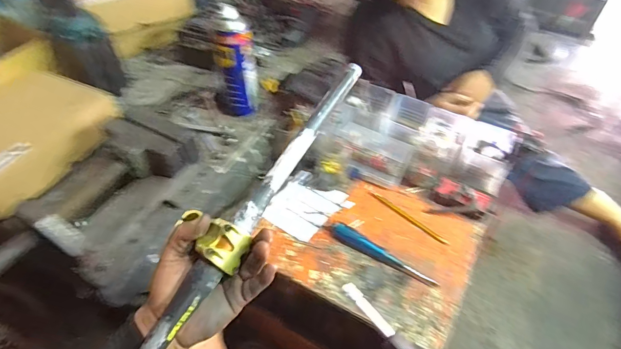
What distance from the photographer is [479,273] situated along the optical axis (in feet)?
3.724

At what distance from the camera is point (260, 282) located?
396mm

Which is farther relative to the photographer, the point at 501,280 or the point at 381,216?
the point at 501,280

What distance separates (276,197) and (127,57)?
1.711 ft

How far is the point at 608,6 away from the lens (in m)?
2.092

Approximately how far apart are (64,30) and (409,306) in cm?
80.1

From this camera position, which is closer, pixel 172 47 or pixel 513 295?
pixel 172 47

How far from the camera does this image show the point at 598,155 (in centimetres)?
149.7

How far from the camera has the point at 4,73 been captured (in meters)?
0.729

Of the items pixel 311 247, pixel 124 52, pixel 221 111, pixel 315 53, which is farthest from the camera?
pixel 315 53

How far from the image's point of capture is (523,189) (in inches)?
48.90

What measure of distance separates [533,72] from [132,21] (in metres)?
2.076

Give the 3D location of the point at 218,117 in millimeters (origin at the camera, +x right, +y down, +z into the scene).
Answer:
(-198, -124, 791)

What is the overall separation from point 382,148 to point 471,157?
186mm

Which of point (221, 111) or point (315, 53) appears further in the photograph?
point (315, 53)

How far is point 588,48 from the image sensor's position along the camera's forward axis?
209.1cm

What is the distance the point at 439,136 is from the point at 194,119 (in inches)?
20.91

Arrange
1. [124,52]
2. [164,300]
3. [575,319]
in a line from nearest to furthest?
[164,300]
[124,52]
[575,319]

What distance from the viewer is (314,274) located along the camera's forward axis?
0.629 m

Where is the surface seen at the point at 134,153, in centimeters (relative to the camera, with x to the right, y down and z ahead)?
(-27.8, -3.4, 58.8)

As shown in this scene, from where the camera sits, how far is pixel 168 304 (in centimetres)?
38.6

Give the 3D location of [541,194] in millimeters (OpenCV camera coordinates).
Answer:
(799, 69, 1221)

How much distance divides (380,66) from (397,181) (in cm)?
39.3
